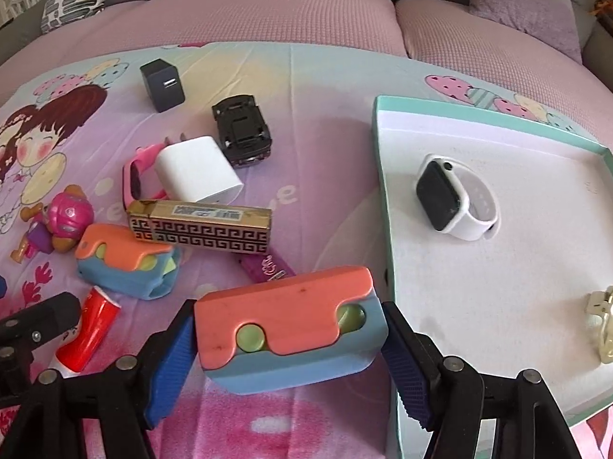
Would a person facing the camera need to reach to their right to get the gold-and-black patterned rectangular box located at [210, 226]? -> yes
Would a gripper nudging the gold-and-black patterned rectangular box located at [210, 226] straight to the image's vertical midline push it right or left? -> right
